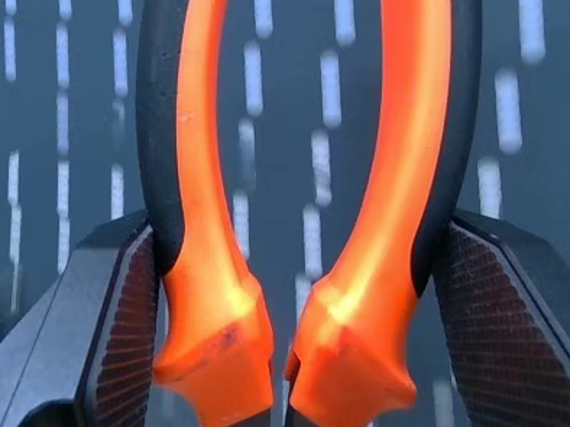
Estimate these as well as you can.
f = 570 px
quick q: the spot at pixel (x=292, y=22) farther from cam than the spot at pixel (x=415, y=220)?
yes

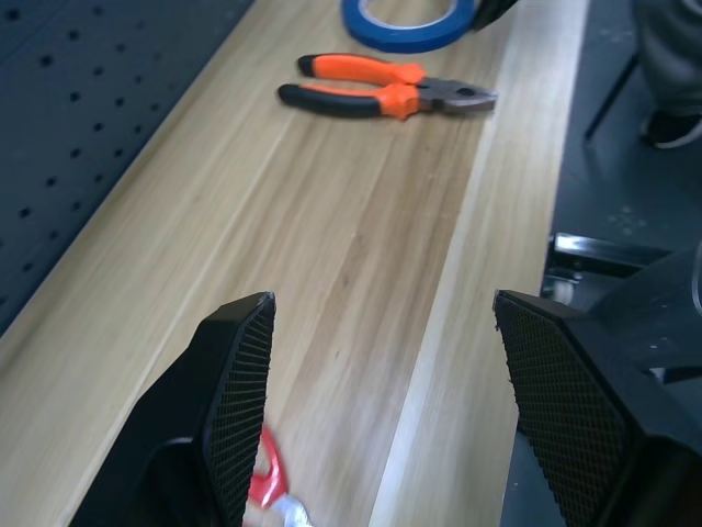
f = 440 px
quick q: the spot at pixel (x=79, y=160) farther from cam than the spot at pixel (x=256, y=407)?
yes

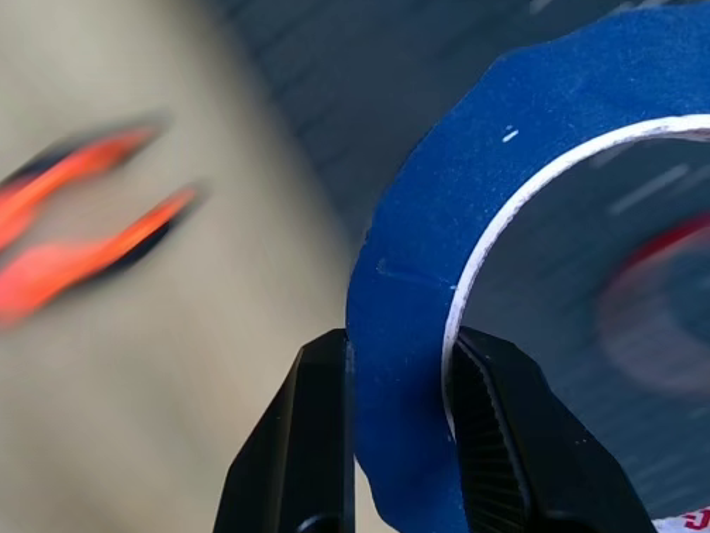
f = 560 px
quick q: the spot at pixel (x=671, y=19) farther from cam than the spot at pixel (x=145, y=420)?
no

